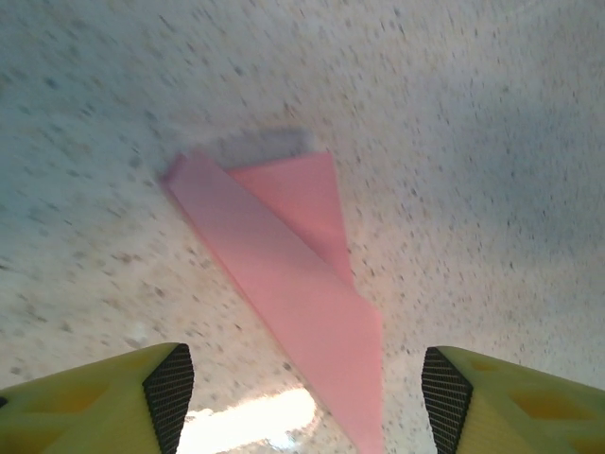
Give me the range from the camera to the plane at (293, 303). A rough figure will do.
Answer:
7 in
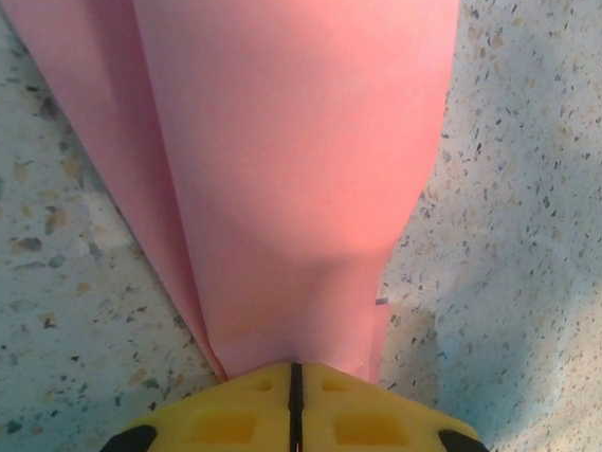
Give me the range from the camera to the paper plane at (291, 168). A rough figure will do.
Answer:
3 in
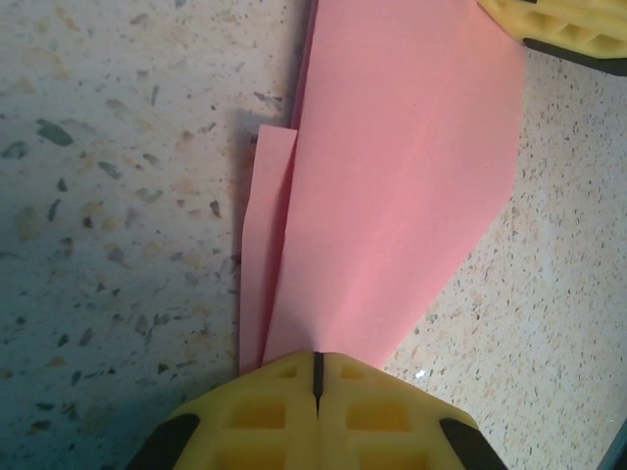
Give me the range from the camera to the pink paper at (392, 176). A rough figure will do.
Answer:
4 in
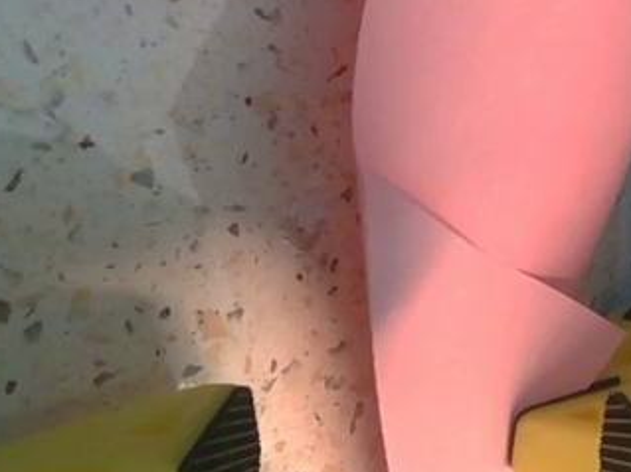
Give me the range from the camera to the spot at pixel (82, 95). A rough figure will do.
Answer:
3 in
